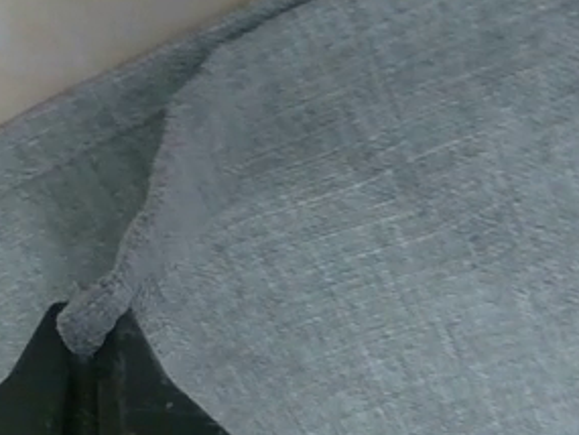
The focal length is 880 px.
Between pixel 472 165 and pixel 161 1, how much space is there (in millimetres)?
62

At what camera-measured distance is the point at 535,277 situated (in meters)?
0.178

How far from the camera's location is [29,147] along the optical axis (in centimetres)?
14.7

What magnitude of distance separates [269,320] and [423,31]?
0.061m

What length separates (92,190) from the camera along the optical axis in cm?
15.3

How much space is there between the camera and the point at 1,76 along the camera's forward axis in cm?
14.0

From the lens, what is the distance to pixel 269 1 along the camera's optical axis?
5.60 inches

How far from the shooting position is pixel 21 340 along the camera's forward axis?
0.166 meters

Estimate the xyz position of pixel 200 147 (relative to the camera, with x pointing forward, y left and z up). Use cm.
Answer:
(15.3, 1.6, 1.2)

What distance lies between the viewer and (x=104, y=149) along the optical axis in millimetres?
150

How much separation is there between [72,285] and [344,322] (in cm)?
5.3

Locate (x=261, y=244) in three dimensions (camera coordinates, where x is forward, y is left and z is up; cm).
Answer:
(16.5, 0.6, -0.5)

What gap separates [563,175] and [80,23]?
0.292 ft

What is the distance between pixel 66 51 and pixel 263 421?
8.9 cm

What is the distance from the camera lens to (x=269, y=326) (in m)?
0.175

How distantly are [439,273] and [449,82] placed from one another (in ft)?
0.125

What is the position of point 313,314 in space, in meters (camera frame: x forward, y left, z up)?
(0.175, -0.004, -0.019)

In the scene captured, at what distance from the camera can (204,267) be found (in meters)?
0.166
